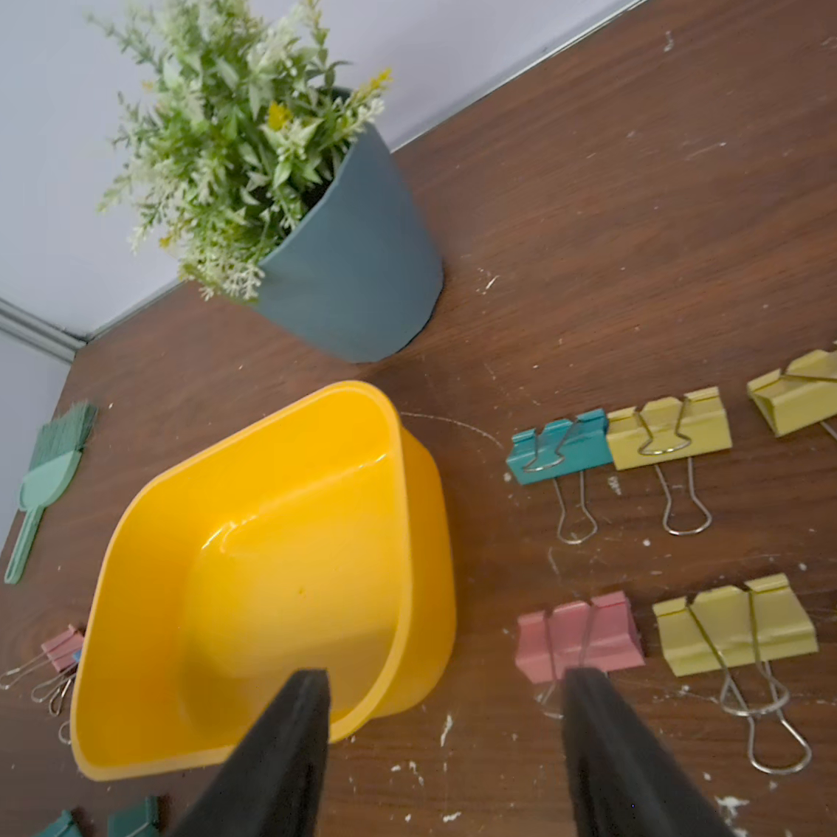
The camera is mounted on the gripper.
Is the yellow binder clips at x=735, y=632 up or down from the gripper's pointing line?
down
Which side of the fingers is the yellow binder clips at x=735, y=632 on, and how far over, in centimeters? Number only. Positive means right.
11.8
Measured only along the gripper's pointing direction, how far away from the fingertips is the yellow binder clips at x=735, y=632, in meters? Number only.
0.075
